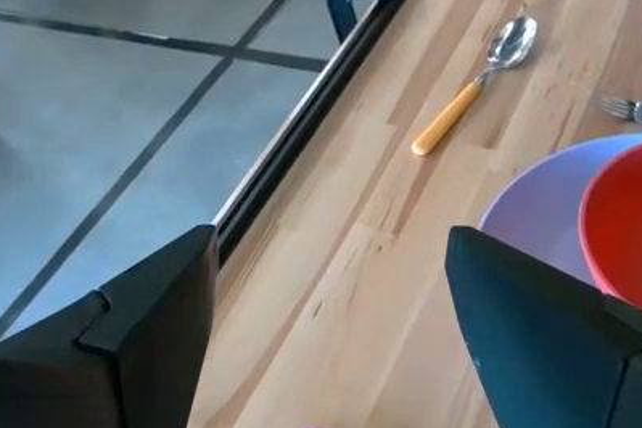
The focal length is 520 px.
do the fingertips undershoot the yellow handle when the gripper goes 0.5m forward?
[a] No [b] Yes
a
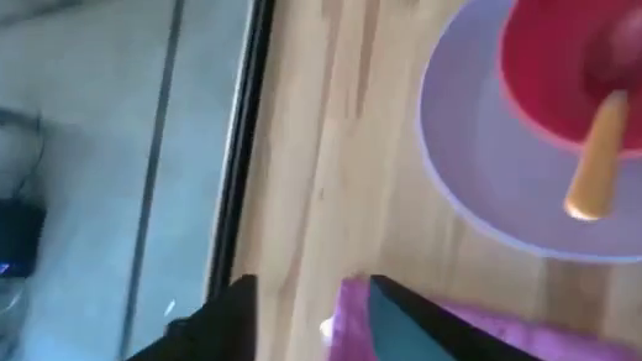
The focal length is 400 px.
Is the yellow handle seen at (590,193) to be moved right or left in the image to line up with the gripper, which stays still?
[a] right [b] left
b
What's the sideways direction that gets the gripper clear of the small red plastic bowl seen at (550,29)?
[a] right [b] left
b
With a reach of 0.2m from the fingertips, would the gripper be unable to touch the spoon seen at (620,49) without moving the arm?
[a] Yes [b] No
a
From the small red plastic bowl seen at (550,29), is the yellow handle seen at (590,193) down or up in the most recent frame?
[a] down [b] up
a
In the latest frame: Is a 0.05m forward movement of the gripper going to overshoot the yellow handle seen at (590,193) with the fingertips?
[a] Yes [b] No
b
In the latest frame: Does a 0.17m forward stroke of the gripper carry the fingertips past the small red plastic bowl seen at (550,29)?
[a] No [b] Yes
a
